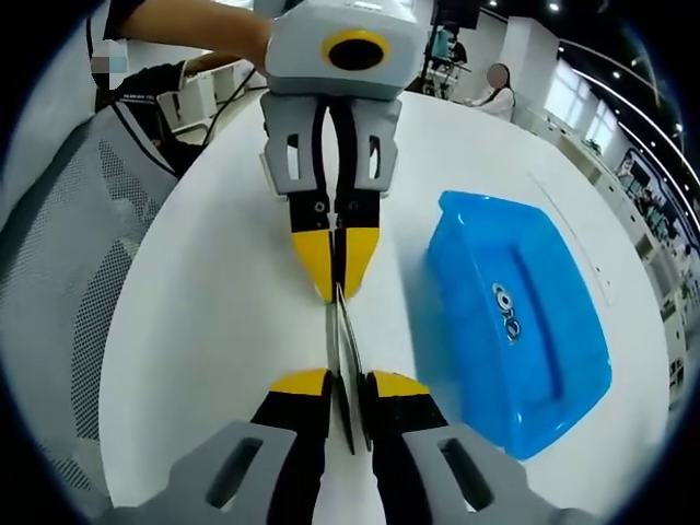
1. Please determine whether the surface at [359, 429] is closer to the camera than the surface at [327, 308].
yes
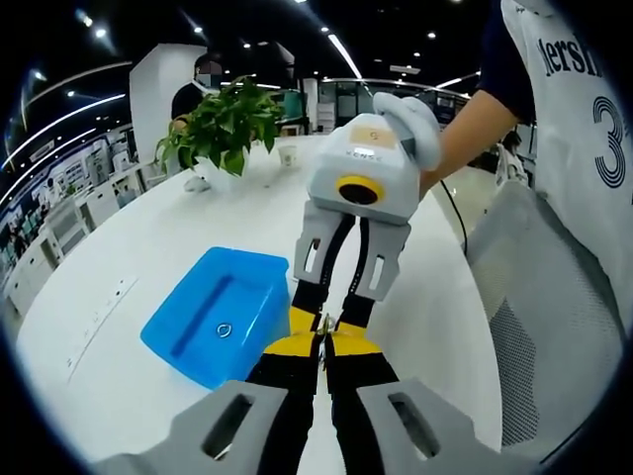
2. Please determine whether the surface at [387, 112] is closer to the camera than the surface at [208, 258].
yes
